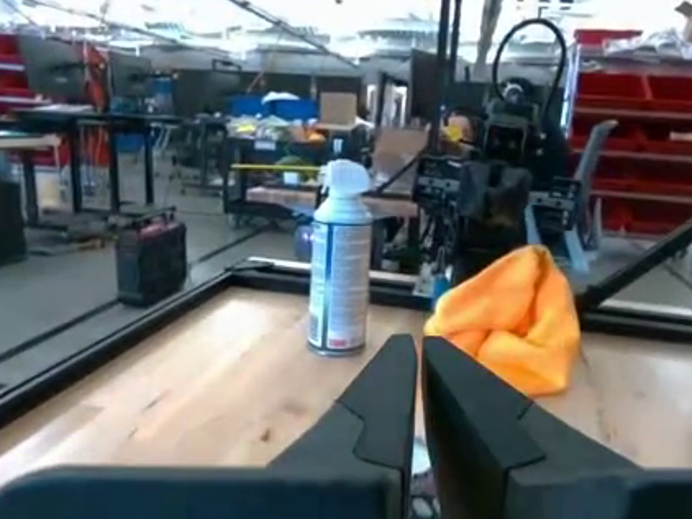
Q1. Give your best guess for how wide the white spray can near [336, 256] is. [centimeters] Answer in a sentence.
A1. The white spray can near [336, 256] is roughly 6.5 cm across.

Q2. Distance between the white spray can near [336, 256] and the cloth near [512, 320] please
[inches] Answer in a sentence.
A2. The white spray can near [336, 256] and the cloth near [512, 320] are 8.2 in apart.

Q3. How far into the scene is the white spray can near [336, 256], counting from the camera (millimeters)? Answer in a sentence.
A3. The white spray can near [336, 256] lies at roughly 593 mm from the camera.

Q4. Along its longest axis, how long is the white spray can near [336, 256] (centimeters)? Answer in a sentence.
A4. The longest side of the white spray can near [336, 256] is approximately 22.2 cm.

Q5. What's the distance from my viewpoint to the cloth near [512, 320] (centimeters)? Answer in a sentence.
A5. The distance between the lens and the cloth near [512, 320] is 59.6 cm.

